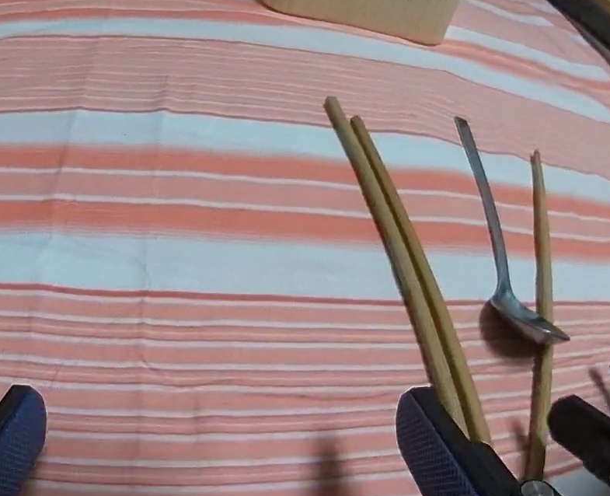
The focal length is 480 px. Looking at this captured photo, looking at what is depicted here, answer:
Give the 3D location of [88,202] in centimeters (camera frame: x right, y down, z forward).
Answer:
(-8.9, -1.9, 18.4)

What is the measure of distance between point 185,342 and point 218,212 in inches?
2.44

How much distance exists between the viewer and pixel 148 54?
262 millimetres

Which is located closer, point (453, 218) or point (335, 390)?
point (335, 390)

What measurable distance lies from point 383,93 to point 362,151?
0.070 m

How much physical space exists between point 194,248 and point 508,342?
5.50 inches

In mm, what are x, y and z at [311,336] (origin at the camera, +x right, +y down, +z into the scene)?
(3, 32, 173)

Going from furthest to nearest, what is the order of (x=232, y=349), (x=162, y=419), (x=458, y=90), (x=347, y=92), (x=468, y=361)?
1. (x=458, y=90)
2. (x=347, y=92)
3. (x=468, y=361)
4. (x=232, y=349)
5. (x=162, y=419)

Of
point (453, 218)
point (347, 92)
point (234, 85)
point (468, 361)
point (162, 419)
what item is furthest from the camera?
point (347, 92)

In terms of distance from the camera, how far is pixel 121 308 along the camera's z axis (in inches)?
6.27

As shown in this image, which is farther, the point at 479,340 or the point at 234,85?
the point at 234,85

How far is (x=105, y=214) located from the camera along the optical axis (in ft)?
0.598

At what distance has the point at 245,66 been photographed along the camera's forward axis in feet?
0.902

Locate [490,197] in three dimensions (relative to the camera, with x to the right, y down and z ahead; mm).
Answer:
(105, -28, 254)

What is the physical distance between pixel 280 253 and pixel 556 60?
1.419ft

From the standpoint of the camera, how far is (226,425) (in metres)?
0.144

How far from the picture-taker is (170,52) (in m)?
0.267

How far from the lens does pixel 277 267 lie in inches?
7.42

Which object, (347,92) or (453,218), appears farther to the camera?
(347,92)

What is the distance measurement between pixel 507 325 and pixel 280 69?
19.4 cm

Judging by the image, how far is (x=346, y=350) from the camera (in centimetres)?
17.3

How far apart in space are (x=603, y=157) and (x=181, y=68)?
332mm

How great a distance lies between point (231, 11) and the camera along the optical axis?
12.56 inches
